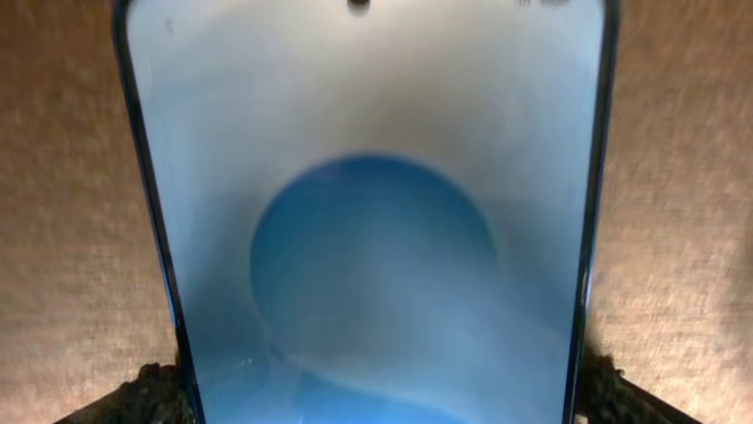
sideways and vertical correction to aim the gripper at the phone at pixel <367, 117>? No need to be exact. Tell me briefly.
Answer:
Slide 0 inches left and 2 inches up.
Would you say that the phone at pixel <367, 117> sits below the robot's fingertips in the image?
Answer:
No.
